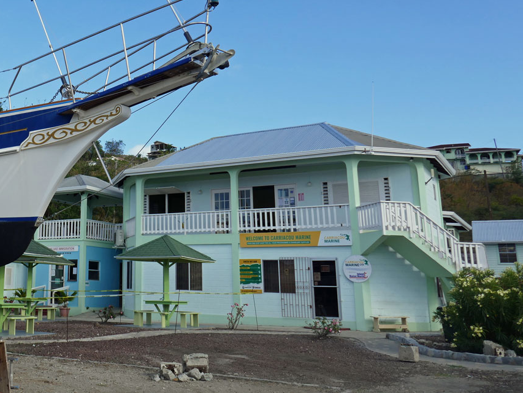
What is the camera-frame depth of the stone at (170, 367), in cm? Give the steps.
Edges: (160, 366), (183, 369)
Physical size across the view ≈ 36.1 cm
Size in the image = sqrt((183 - 160)^2 + (369 - 366)^2) = 23 px
Focal length ≈ 490 px
Depth = focal length * physical size / size in the image = 490 * 36.1 / 23 = 769.1 cm
